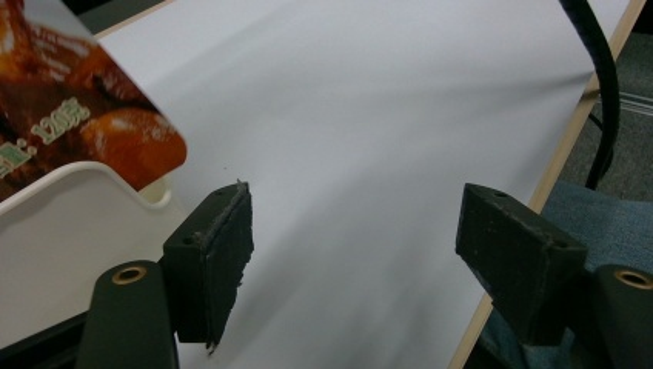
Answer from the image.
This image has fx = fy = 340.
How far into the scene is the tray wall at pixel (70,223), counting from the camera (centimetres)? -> approximately 11.7 cm
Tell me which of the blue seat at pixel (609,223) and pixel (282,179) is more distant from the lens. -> the blue seat at pixel (609,223)
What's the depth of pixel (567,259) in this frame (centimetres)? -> approximately 7.0 cm
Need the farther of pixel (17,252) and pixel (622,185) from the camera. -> pixel (622,185)
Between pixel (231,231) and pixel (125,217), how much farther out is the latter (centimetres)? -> approximately 5.1 cm
